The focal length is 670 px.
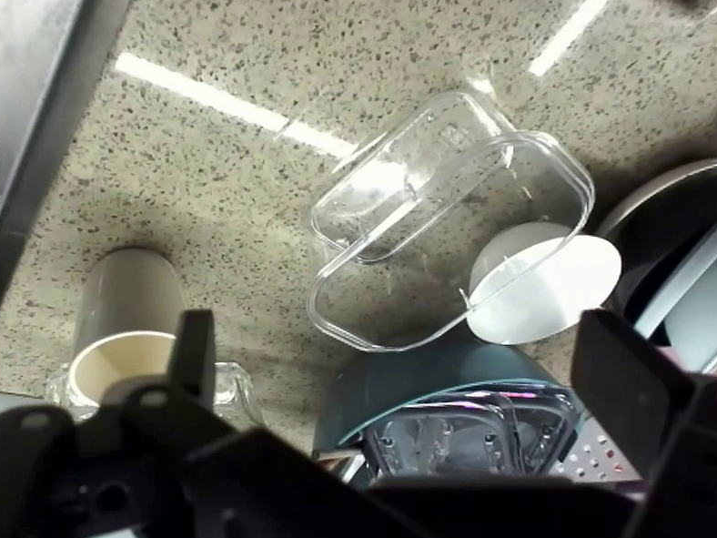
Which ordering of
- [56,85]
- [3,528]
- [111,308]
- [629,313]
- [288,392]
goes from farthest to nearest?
1. [288,392]
2. [629,313]
3. [56,85]
4. [111,308]
5. [3,528]

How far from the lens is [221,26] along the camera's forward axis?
14.98 inches

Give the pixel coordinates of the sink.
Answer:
(34,148)

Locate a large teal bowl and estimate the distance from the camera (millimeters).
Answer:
(378, 377), 585 millimeters

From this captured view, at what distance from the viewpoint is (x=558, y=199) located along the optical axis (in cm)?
56.0

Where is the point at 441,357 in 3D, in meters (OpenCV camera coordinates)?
(0.069, 0.075, 0.579)

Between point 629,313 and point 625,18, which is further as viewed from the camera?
point 629,313

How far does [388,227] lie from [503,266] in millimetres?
92

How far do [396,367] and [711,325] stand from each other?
0.235 m

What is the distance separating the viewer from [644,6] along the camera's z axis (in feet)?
1.497

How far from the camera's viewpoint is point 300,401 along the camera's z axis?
26.58 inches

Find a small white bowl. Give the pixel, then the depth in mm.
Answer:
(543, 291), 540 mm

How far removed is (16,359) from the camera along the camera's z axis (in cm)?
52.2

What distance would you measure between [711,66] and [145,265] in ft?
1.402

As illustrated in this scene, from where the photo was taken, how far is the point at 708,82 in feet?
1.702

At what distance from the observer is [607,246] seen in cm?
52.6

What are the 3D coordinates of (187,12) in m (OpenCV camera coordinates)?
(-0.096, -0.145, 0.369)

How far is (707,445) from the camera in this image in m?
0.103

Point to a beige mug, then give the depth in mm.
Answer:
(128,313), 418 mm

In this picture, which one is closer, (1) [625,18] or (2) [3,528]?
(2) [3,528]

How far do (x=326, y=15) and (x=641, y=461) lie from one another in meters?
0.326
